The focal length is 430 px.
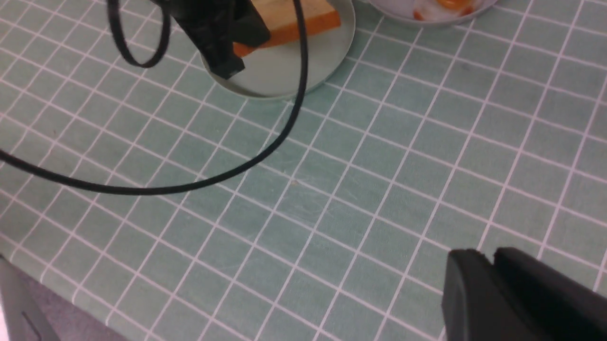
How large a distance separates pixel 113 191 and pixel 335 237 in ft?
0.848

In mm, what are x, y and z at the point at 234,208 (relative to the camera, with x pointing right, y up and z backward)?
(-83, -32, -458)

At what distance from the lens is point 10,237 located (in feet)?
1.635

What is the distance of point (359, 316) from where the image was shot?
0.394 m

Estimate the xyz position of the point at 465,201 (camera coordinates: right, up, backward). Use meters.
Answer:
(0.147, -0.022, -0.416)

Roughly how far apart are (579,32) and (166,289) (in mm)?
510

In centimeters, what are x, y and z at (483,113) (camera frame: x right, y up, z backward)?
(17.6, 6.7, -44.6)

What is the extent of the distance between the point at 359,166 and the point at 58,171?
1.192 feet

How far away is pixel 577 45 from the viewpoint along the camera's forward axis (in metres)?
0.455

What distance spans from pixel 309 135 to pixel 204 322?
0.221 meters

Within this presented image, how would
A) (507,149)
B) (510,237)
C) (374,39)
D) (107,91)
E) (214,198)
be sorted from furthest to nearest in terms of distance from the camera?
(107,91) → (374,39) → (214,198) → (507,149) → (510,237)

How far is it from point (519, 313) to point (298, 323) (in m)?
0.340

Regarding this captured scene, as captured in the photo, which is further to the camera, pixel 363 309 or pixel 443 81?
pixel 443 81

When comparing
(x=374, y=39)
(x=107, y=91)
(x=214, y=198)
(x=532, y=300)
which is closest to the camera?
(x=532, y=300)

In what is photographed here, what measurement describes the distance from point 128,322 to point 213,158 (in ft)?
0.622

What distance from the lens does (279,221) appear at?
443 mm

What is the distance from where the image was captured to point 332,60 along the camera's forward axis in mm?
499

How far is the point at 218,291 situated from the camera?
428 mm

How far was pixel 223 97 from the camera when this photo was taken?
0.515 m

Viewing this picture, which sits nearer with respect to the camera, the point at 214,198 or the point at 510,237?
the point at 510,237

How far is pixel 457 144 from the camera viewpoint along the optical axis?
17.27 inches

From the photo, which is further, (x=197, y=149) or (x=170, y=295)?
(x=197, y=149)

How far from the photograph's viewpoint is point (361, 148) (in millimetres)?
457
